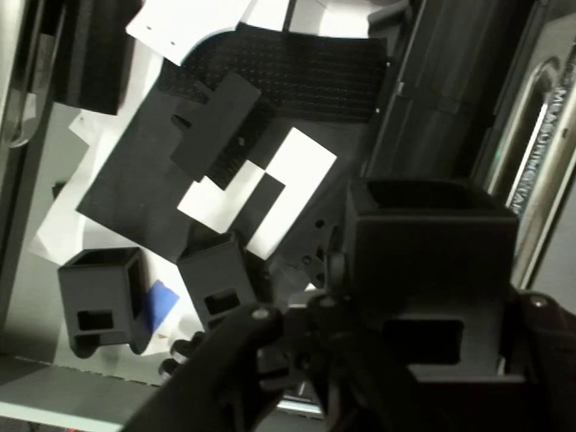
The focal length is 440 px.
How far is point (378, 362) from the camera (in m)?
0.093
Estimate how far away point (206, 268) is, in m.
0.316
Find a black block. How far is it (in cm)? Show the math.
Location: (101, 276)
Endpoints: (98, 249), (109, 344)
Size in the image = sqrt((109 - 98)^2 + (344 - 249)^2) = 96 px
Real size ≈ 7.2 cm
Depth = focal length * real size / size in the image = 440 * 7.2 / 96 = 33.0 cm
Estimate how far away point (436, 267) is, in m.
0.126
